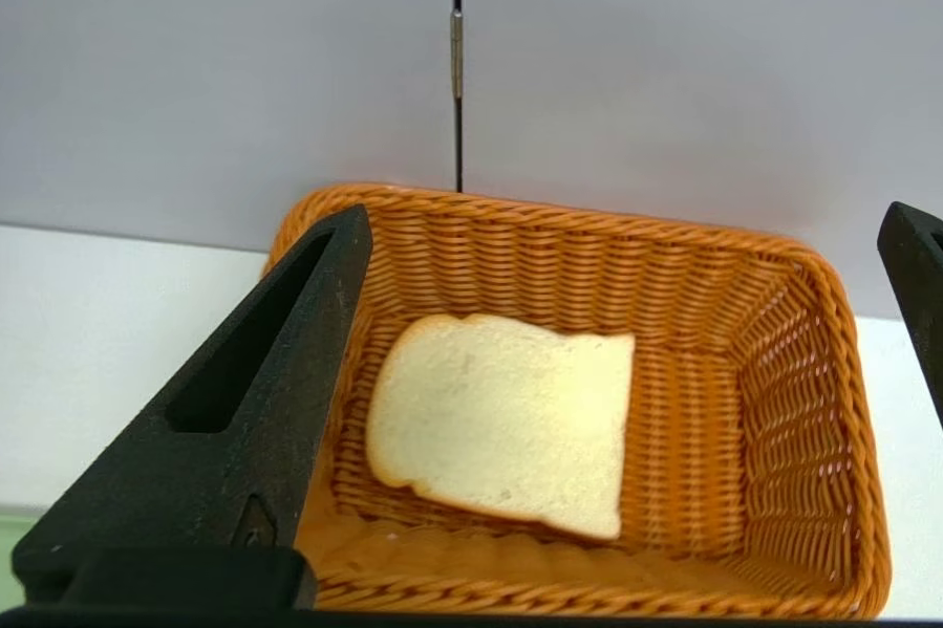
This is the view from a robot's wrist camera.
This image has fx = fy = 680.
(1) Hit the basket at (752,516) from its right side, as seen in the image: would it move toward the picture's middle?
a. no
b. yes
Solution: b. yes
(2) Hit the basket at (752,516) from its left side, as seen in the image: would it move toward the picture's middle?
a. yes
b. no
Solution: b. no
